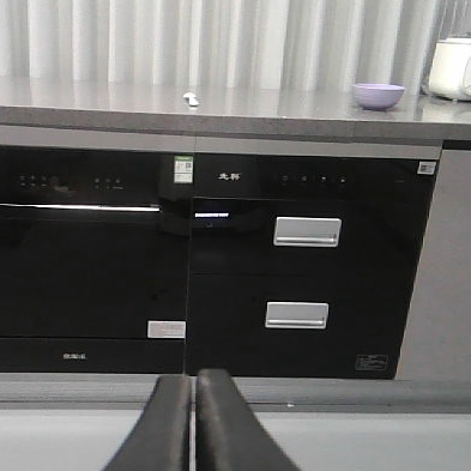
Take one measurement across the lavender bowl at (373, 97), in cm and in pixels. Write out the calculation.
Real size ≈ 10.8 cm
Opposite edges: (355, 97), (400, 97)
Size in the image = 400 - 355 = 45 px
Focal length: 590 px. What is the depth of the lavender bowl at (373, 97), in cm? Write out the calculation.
Distance = focal length · real size / size in the image = 590 · 10.8 / 45 = 141.6 cm
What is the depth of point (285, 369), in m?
1.62
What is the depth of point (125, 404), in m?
1.70
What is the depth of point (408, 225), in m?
1.47
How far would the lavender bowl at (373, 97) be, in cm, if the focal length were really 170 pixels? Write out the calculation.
Distance = focal length · real size / size in the image = 170 · 10.8 / 45 = 40.8 cm
